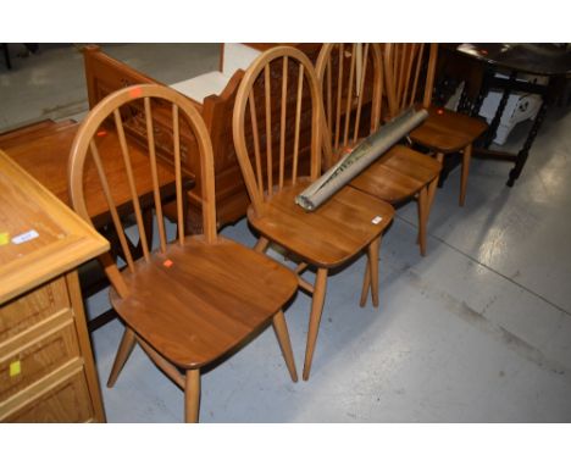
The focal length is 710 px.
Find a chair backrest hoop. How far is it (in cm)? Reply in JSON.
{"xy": [242, 111], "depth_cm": 182.9}
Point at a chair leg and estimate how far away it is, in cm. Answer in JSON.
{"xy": [315, 319], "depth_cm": 200.8}
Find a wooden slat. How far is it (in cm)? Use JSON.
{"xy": [155, 175], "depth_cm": 176.0}
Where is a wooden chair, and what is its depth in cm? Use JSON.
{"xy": [181, 270], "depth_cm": 182.4}
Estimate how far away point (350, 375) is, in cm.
214.4
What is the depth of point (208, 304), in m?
1.738
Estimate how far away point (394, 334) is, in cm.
228.6
